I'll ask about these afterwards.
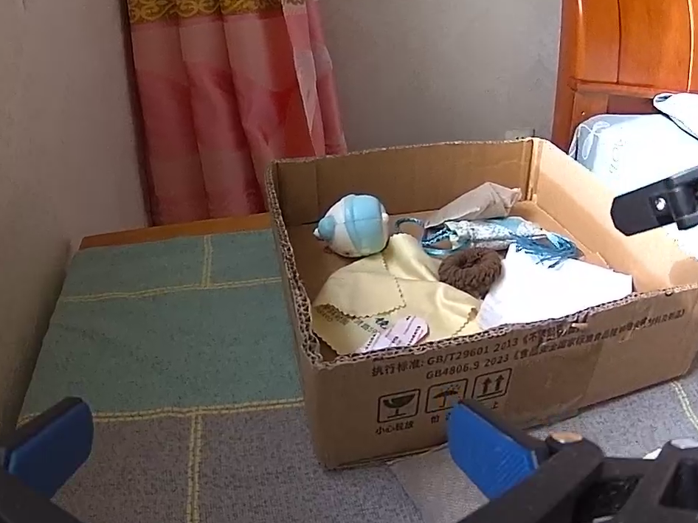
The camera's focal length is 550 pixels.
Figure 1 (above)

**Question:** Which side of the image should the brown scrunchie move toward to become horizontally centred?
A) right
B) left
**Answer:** B)

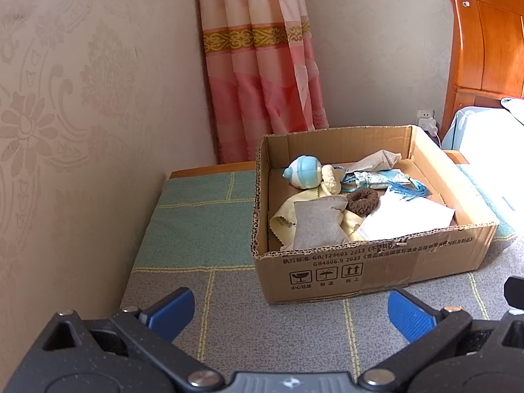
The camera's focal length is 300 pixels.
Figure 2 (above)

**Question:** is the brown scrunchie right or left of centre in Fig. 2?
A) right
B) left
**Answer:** A)

